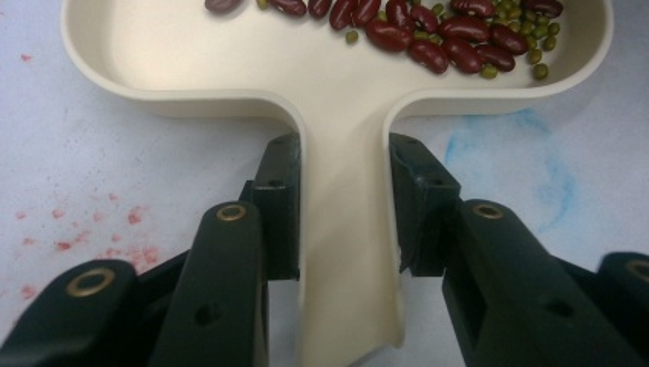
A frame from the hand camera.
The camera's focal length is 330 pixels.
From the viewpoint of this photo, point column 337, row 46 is 0.111m away.
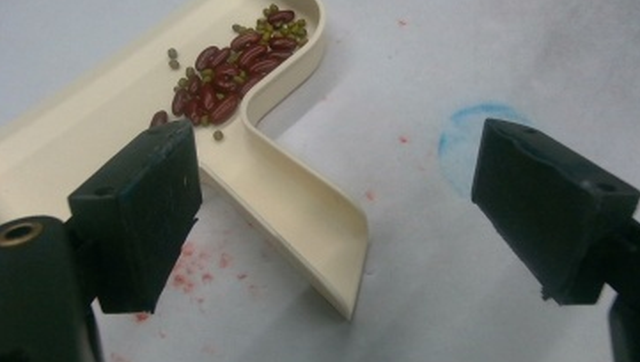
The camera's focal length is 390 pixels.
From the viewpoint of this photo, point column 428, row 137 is 0.159m away.
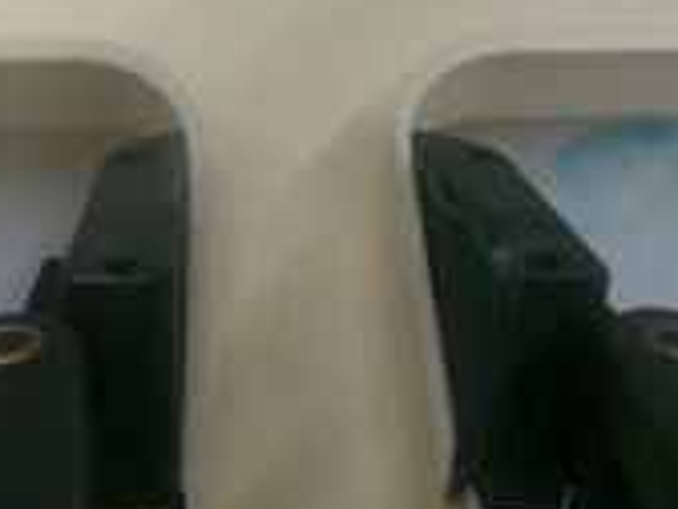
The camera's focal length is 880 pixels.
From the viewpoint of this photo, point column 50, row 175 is 0.132m away.
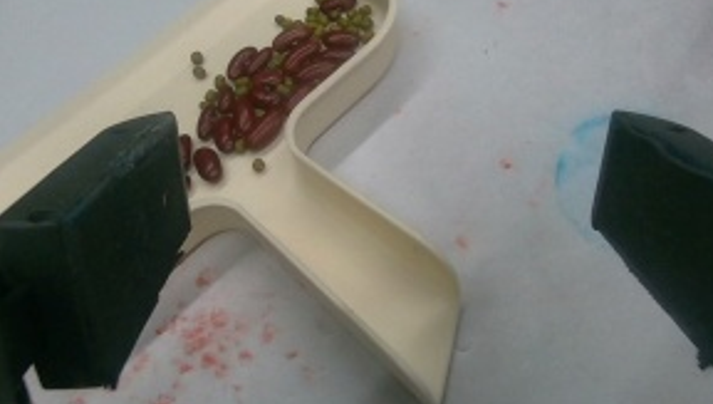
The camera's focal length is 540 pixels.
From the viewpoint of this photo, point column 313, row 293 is 0.150m away.
